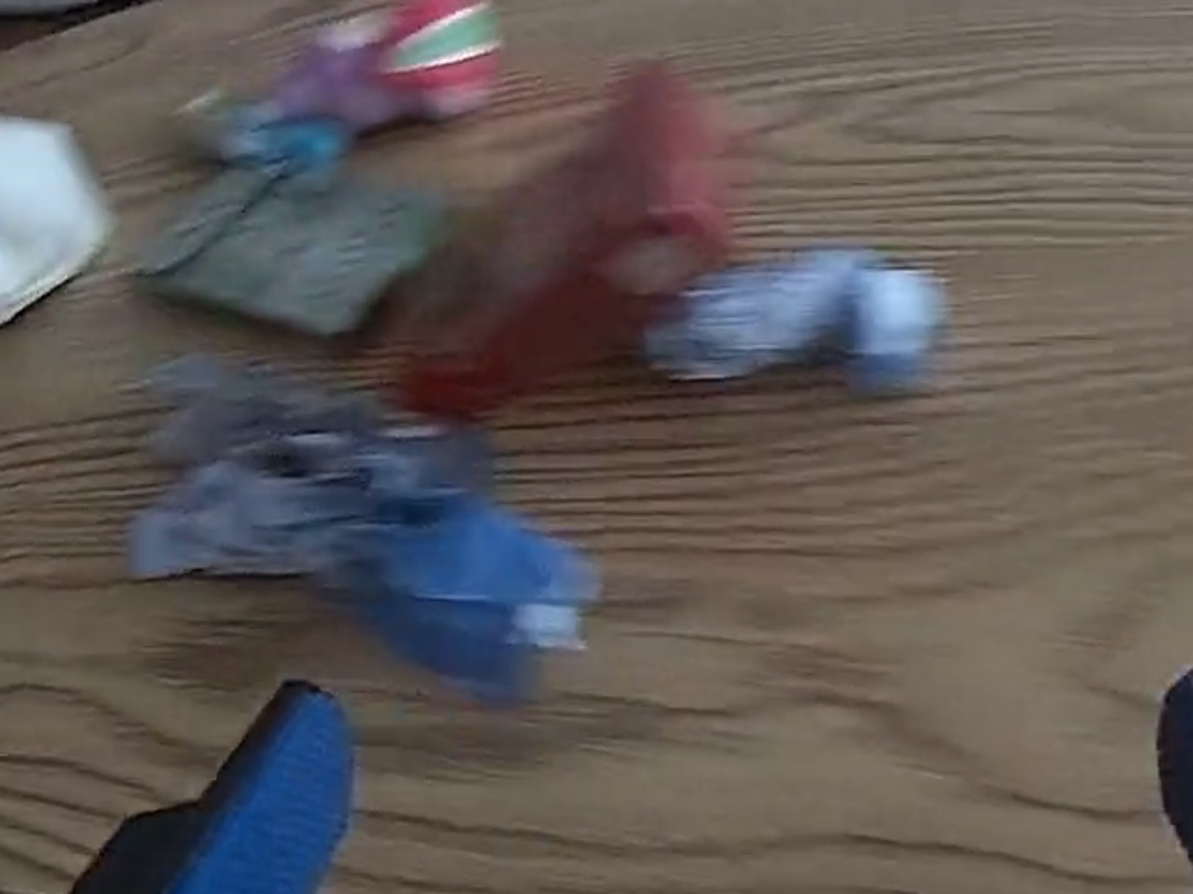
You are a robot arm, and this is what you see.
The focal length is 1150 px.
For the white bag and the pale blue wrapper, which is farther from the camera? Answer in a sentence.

Of the two, the white bag and the pale blue wrapper, the farther is the white bag.

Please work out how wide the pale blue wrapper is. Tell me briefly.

The pale blue wrapper is approximately 2.5cm in width.

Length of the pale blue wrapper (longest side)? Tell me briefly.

Tip to tip, the pale blue wrapper measures about 6.3cm.

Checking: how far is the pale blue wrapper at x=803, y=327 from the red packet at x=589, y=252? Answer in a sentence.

The segment joining the pale blue wrapper and the red packet has a length of 5.2cm.

